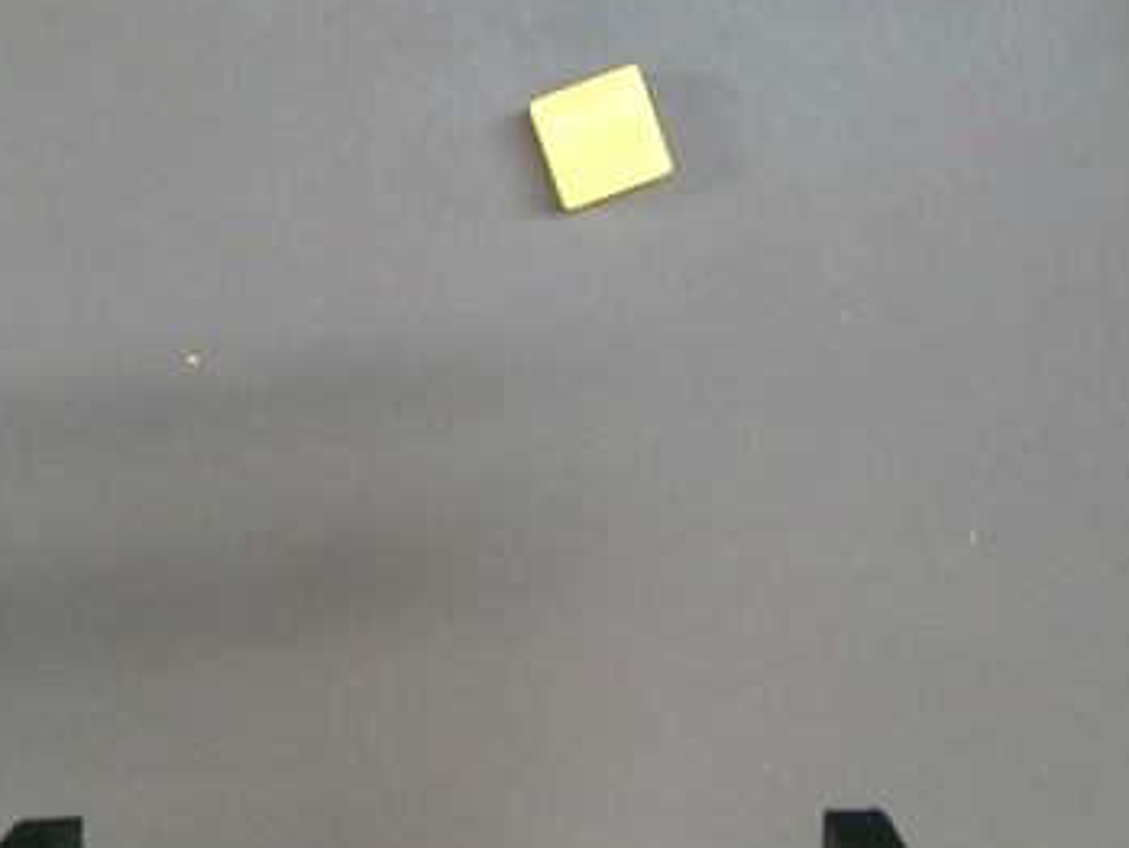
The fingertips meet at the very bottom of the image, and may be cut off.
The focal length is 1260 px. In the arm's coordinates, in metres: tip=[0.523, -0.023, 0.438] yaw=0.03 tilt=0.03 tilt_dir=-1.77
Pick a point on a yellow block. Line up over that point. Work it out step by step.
Yellow block: pixel (600, 131)
Going straight down, the gripper lands at: (514, 367)
Gap right in the picture: about 0.039 m
Gap up in the picture: about 0.109 m
Picture right, in the arm's axes = (cos(yaw), sin(yaw)) = (cos(0.03), sin(0.03)) = (1.000, 0.030)
Picture up, in the arm's axes = (-sin(yaw), cos(yaw)) = (-0.030, 1.000)
Move = gap right * picture right + gap up * picture up = 0.039 * (1.000, 0.030) + 0.109 * (-0.030, 1.000) = (0.036, 0.110) m
New position = tip + move = (0.523, -0.023) + (0.036, 0.110) = (0.559, 0.087) m
Distance to move = sqrt(0.036^2 + 0.110^2) = 0.116 m
Already lined up (within 0.02 m)? 0.116 >= 0.02, so no
